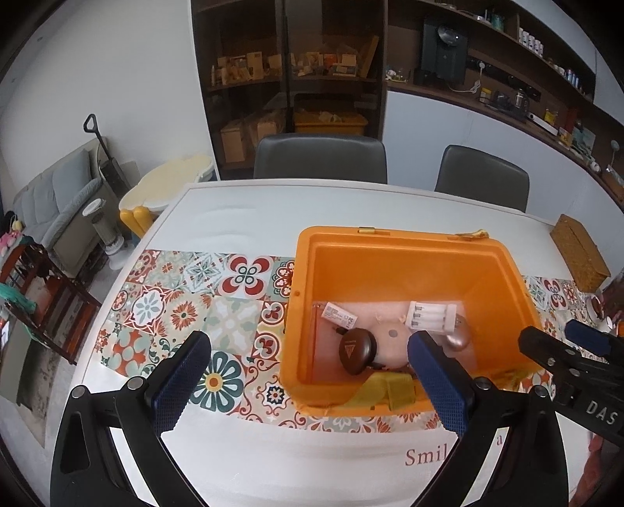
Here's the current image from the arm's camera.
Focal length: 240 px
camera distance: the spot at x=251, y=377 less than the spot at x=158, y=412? no
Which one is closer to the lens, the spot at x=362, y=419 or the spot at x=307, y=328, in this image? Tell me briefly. The spot at x=307, y=328 is in front.
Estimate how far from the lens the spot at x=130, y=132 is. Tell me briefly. Maybe 122.8 centimetres.
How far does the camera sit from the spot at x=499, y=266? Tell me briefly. Roughly 25.8 centimetres.
